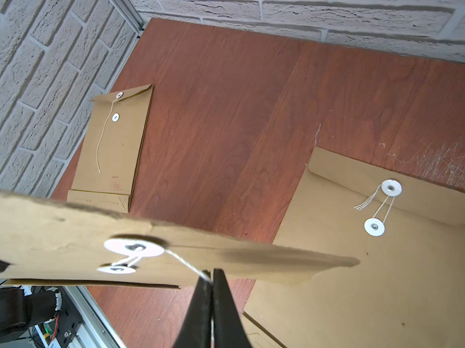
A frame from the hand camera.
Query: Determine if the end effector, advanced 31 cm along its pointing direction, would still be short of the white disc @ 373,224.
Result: no
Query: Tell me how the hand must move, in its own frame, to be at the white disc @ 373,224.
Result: The gripper should go 24 cm right, 11 cm down and 17 cm forward.
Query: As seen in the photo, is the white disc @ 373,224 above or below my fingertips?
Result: The white disc @ 373,224 appears above the fingertips in the photo.
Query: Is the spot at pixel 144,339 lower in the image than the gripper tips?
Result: Yes.
